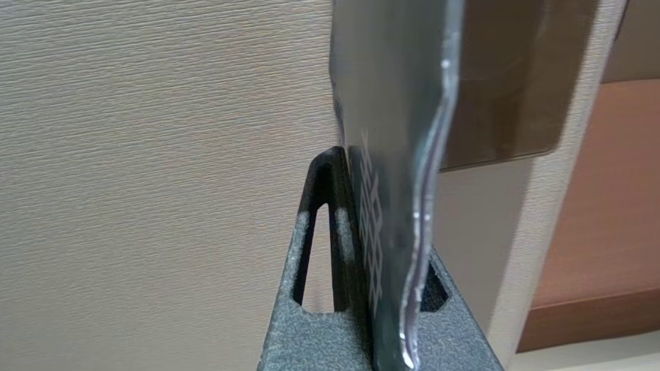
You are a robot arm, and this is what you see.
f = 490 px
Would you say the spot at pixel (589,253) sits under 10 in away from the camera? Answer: nope
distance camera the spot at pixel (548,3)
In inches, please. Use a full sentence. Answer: The range from the camera to the spot at pixel (548,3) is 5.9 in.
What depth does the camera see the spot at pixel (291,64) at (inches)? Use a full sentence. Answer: From where the picture was taken, the spot at pixel (291,64) is about 6.4 in away.
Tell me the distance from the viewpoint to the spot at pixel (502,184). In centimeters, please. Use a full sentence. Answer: The estimated depth of the spot at pixel (502,184) from the camera is 21.6 cm.
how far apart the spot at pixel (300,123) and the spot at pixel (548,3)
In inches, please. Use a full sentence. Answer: The real-world distance between the spot at pixel (300,123) and the spot at pixel (548,3) is approximately 3.4 in.
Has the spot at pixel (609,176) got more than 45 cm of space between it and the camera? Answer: yep
